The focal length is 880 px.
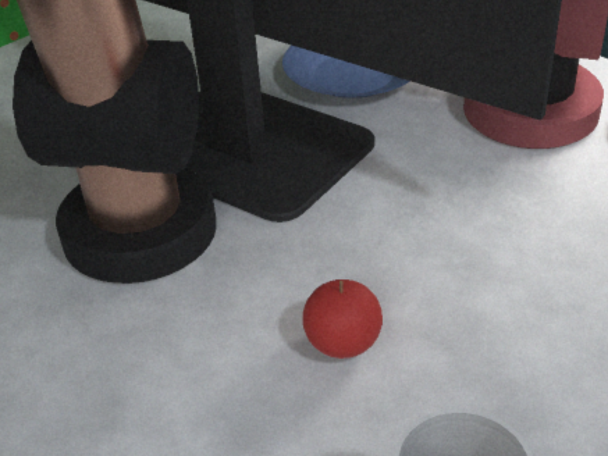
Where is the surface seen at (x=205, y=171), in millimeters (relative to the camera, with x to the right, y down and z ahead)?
(-96, -55, 865)

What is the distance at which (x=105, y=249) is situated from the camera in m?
0.74

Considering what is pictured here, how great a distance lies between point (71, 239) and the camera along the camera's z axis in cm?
75.6

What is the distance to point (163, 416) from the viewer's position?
2.127ft

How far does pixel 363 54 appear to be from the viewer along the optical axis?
2.438 feet

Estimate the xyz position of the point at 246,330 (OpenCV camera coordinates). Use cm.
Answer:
(-4.6, 8.3, 71.1)

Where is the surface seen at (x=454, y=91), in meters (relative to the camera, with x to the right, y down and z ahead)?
(0.121, -0.110, 0.708)

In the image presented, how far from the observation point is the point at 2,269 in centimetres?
78.5

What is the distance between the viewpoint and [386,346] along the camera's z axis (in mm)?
688

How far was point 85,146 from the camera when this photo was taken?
0.69 metres

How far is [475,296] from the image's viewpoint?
0.73 metres

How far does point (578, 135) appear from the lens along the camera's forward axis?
2.880 ft
